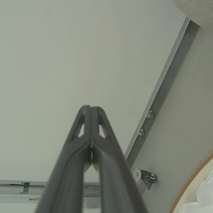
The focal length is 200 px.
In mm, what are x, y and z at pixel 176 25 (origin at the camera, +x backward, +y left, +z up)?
(-651, -225, 260)

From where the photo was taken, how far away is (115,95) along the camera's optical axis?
737mm

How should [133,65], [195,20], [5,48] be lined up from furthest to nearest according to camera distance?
[133,65] → [5,48] → [195,20]

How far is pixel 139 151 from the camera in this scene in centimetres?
94.9

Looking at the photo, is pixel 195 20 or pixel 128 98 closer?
pixel 195 20

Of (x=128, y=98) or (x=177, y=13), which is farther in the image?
(x=128, y=98)

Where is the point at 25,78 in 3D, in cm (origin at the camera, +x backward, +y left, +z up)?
(-62.3, 26.4, 9.0)

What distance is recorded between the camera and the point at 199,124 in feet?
2.12

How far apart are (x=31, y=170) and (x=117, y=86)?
509 millimetres

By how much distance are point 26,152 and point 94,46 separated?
1.617 feet

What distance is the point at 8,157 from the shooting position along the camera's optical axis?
772 millimetres

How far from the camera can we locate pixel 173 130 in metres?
0.76

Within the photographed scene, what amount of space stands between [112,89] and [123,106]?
0.09m

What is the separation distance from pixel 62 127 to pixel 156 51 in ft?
1.44

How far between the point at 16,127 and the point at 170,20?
641 millimetres

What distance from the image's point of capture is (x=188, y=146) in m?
0.68

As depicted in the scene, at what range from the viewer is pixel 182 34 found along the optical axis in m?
0.67

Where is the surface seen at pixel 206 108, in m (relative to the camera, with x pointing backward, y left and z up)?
(-0.632, -0.296, -0.004)

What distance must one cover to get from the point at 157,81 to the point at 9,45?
0.52 metres

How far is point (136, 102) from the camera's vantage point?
0.78 metres

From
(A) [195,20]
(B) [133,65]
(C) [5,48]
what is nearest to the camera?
(A) [195,20]

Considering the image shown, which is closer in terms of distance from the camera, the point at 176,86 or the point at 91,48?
the point at 91,48

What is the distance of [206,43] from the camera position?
0.66 meters
